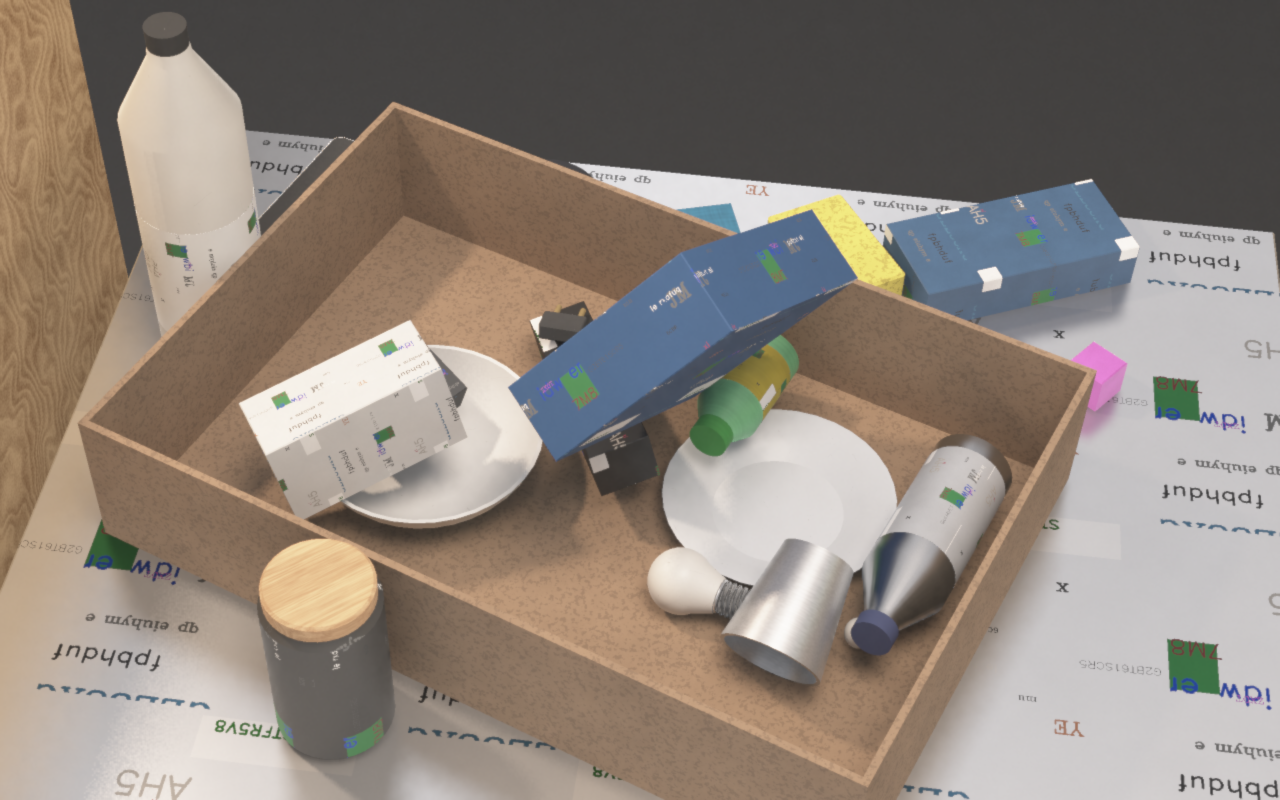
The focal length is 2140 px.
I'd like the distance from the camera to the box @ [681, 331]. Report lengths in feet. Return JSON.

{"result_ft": 4.4}

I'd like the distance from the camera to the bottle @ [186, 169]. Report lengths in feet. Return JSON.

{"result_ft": 5.0}

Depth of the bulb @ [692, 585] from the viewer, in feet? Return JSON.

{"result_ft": 4.9}

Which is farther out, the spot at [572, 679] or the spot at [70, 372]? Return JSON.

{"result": "spot at [70, 372]"}

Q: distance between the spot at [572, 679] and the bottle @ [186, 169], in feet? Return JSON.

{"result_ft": 1.5}

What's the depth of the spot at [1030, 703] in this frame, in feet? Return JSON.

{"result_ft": 4.9}

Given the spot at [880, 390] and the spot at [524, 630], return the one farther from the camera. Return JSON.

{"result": "spot at [880, 390]"}

